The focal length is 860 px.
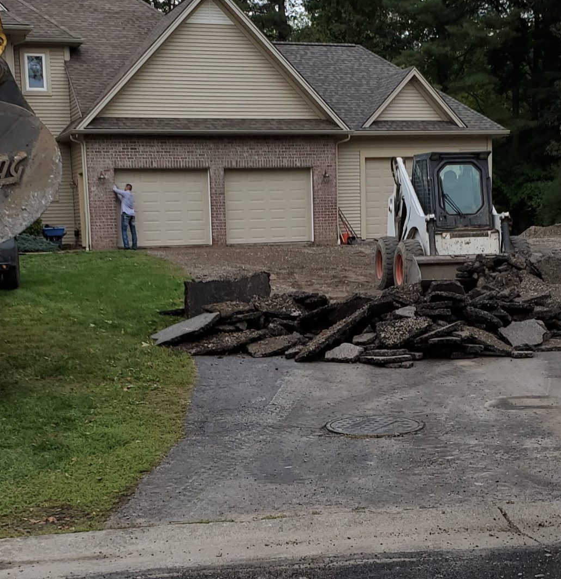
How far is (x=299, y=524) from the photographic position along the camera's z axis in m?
4.95

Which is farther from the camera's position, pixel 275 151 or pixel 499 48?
pixel 499 48

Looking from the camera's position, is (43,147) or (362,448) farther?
(362,448)

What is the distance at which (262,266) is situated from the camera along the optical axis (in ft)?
63.0

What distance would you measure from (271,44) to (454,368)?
17.5 m

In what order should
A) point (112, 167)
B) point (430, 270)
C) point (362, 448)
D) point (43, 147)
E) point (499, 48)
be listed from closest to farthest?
point (43, 147) < point (362, 448) < point (430, 270) < point (112, 167) < point (499, 48)

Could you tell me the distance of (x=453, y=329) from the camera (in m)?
10.5

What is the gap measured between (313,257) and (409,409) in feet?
44.1

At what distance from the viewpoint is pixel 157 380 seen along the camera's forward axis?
9.14m

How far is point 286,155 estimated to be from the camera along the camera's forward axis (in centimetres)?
2543

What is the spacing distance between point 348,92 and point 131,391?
2193cm

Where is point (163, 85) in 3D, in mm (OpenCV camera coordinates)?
(-3298, -5750, 24170)

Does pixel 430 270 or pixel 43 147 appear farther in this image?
pixel 430 270

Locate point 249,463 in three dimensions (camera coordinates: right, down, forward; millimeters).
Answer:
(-230, 1273, 6306)

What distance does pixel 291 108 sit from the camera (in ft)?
83.7

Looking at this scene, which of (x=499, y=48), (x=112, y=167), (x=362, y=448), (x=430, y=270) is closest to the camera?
(x=362, y=448)

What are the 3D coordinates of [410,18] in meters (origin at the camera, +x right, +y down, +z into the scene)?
(6.63, -13.87, 43.88)

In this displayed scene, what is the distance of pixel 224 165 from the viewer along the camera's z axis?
81.6 feet

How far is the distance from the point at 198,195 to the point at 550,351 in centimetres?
1596

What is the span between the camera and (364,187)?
2738 centimetres

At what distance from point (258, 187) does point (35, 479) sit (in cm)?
2023

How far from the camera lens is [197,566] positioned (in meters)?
4.41

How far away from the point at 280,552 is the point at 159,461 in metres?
1.99
